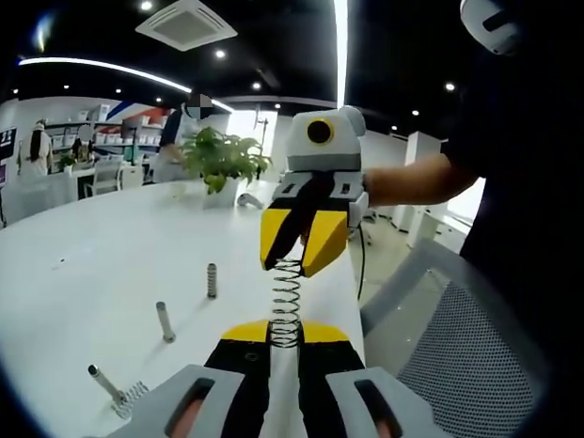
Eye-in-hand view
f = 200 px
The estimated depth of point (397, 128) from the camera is 456.2 cm.
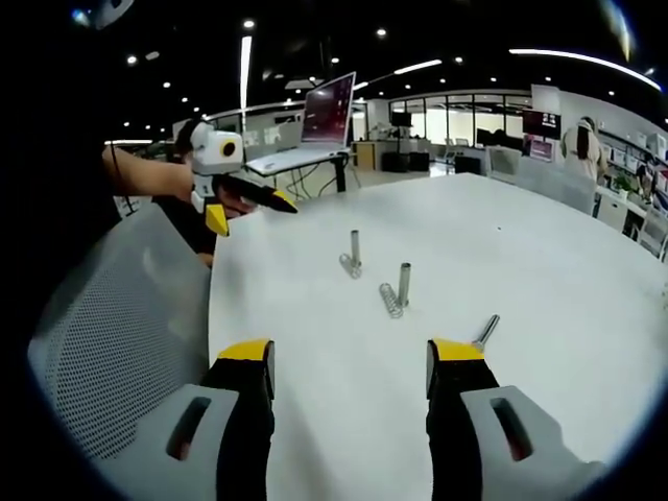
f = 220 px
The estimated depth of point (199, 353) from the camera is 21.3 cm.
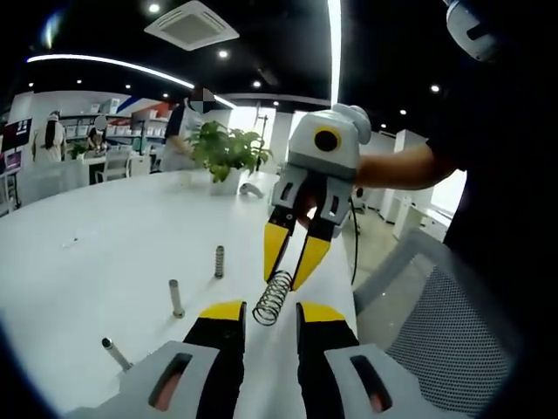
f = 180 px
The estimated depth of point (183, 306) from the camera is 20.8 cm.
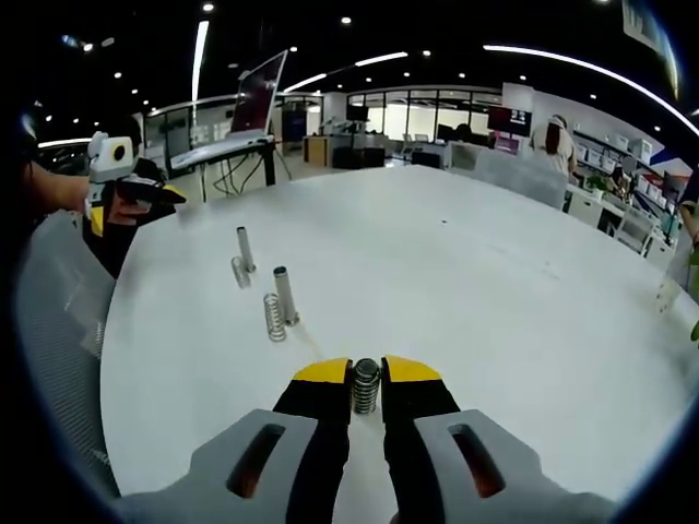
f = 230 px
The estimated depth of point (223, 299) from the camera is 22.5 cm.
